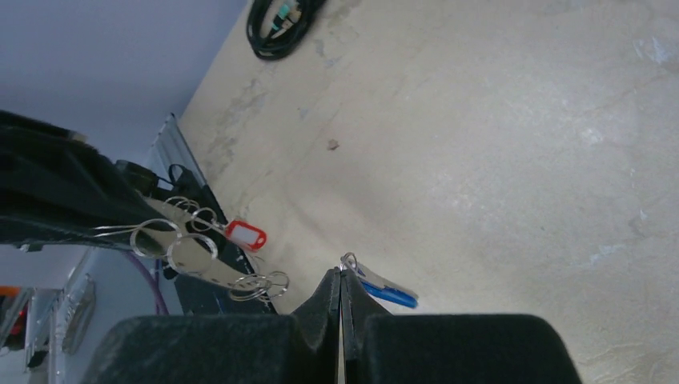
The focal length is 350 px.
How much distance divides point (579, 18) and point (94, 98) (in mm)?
718

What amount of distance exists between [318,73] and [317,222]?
7.69 inches

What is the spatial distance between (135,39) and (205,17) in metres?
0.12

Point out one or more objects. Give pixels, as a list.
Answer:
- keyring (188, 250)
- red-tagged key (245, 234)
- blue-tagged key (384, 290)

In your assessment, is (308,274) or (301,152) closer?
(308,274)

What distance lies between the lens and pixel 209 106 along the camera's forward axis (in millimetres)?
612

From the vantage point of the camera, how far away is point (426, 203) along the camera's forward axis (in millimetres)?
292

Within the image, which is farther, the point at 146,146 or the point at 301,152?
the point at 146,146

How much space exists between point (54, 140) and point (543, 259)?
1.011ft

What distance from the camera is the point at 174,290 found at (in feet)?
1.65

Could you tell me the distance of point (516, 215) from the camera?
245mm

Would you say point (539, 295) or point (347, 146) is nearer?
point (539, 295)

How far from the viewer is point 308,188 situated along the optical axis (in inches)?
15.31

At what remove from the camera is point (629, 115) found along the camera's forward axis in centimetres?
21.8

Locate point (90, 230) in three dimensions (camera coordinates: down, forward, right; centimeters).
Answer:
(1.8, 18.0, -13.3)

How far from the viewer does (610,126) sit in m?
0.22

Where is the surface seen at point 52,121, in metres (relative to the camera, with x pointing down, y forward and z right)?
(-0.131, 0.601, -0.514)

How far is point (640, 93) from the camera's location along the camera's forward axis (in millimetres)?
217
